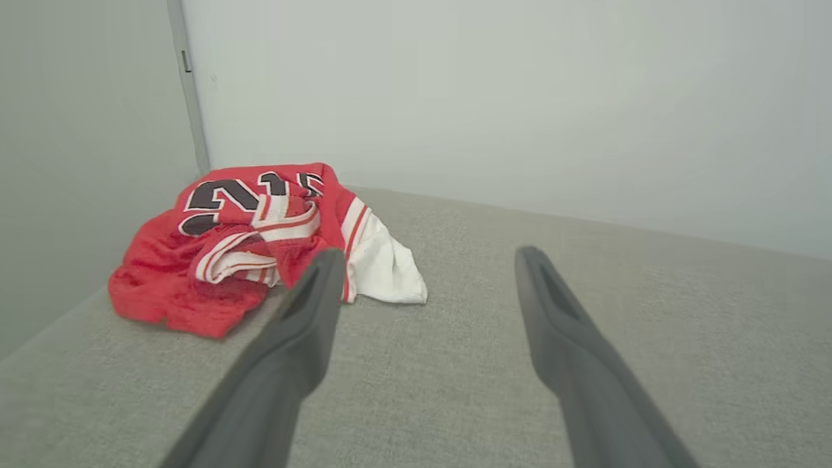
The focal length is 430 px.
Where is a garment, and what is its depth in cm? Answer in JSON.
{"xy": [239, 237], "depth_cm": 32.1}
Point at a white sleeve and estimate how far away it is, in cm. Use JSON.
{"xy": [383, 276], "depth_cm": 34.3}
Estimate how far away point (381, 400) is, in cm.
25.3
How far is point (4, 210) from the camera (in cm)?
48.4
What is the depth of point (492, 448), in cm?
23.2
